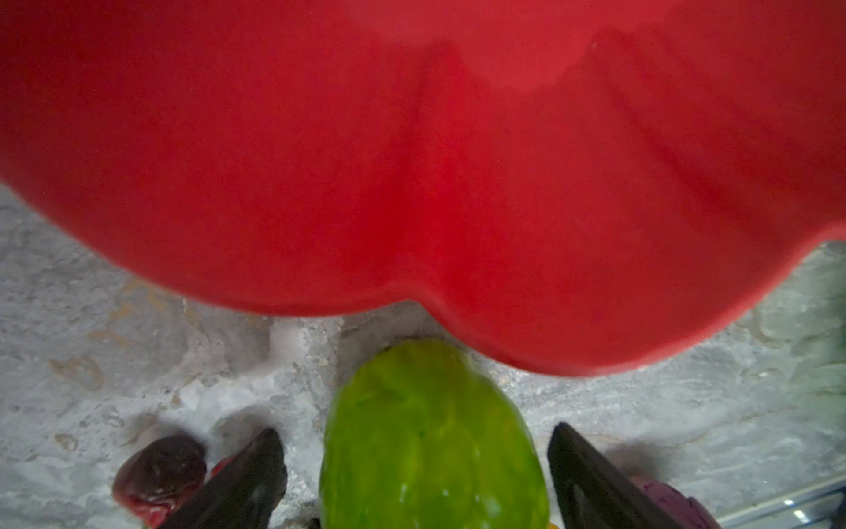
| the cherry located at column 160, row 472 approach depth from fingertips | 5 millimetres |
| gripper translation to the bumpy lime-green ball located at column 430, row 435 | Right by 5 millimetres; up by 21 millimetres; back by 12 millimetres |
| the cherry located at column 160, row 472 alignment move from the gripper axis | Left by 91 millimetres; down by 20 millimetres |
